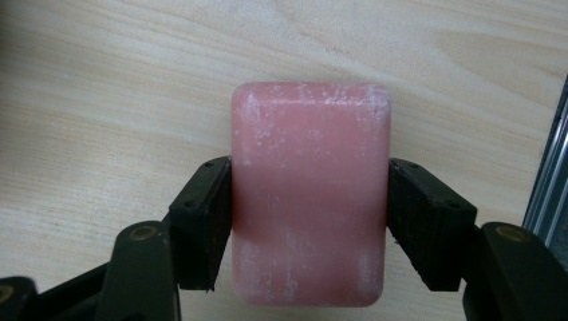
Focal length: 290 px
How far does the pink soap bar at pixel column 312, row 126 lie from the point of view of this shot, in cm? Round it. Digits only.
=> 8
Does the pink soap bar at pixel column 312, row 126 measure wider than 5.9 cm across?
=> No
